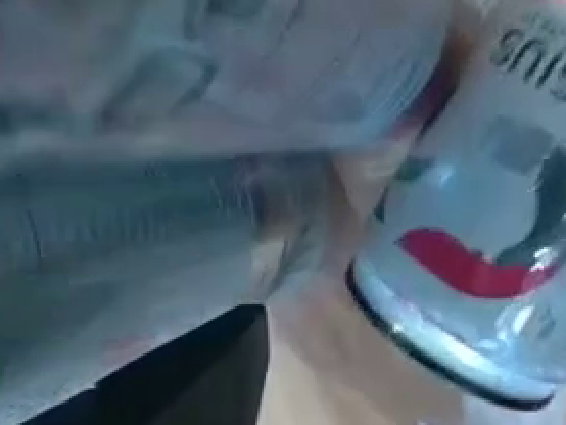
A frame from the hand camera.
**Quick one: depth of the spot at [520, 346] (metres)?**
0.112 metres

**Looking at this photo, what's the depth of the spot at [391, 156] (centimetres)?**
17.3 centimetres

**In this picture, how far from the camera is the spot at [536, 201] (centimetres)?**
10.9 centimetres

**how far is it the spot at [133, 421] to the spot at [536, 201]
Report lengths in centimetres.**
7.4 centimetres

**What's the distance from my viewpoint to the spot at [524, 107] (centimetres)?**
11.1 centimetres

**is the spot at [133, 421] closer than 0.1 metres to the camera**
yes

